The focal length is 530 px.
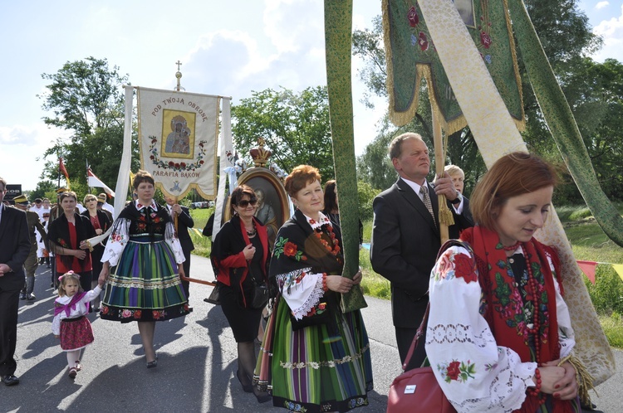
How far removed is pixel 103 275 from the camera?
5.64 metres

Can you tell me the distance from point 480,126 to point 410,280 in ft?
3.49

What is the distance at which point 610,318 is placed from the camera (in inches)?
237

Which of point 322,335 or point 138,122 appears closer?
point 322,335

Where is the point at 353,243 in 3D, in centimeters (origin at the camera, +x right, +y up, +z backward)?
(24, -21, -300)

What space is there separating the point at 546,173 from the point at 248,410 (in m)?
3.31

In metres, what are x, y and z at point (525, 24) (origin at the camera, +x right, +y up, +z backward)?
(1.15, 0.98, -2.85)

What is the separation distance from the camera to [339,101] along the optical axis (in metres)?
2.79

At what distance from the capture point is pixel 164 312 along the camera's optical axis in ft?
18.5

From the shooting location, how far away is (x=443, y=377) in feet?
5.65

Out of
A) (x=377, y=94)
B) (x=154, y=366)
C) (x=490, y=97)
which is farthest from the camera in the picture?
(x=377, y=94)

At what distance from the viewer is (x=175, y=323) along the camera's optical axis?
752 centimetres

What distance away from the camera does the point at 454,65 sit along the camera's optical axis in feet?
7.64

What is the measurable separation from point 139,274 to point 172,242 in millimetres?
526

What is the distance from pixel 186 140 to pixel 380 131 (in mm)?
19936

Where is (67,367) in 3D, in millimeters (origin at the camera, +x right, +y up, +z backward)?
(-2620, -1736, -5676)

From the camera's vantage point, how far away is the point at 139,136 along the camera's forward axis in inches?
298

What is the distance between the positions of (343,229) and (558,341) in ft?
4.25

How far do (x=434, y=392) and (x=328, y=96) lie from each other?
165 centimetres

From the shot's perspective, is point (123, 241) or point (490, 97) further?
point (123, 241)

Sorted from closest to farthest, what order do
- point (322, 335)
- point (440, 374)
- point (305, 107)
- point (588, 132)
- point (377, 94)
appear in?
point (440, 374) → point (322, 335) → point (588, 132) → point (377, 94) → point (305, 107)

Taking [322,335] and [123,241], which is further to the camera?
[123,241]

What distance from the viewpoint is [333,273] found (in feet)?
11.4
